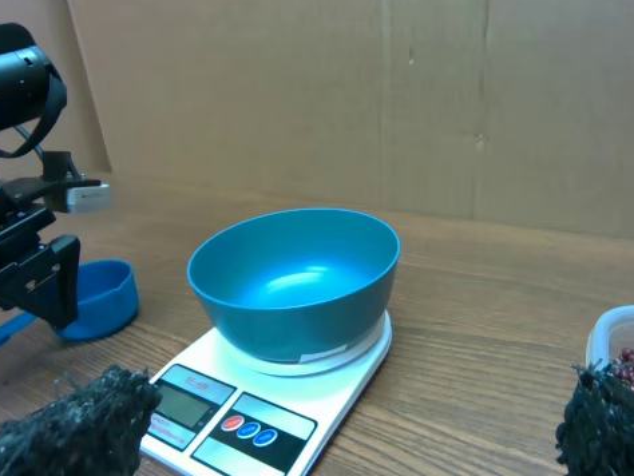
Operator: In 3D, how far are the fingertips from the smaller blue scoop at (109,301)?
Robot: around 39.9 centimetres
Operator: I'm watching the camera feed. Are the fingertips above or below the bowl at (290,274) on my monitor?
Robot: below
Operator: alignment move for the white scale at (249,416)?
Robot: left: 8.0 centimetres, down: 17.0 centimetres
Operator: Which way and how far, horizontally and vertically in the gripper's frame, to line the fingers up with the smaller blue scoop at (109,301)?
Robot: left: 24.4 centimetres, down: 15.8 centimetres
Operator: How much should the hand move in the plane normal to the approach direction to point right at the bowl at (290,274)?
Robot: left: 7.2 centimetres, down: 14.1 centimetres
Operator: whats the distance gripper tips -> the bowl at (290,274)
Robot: around 33.6 centimetres
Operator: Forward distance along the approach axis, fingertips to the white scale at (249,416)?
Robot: around 14.9 centimetres
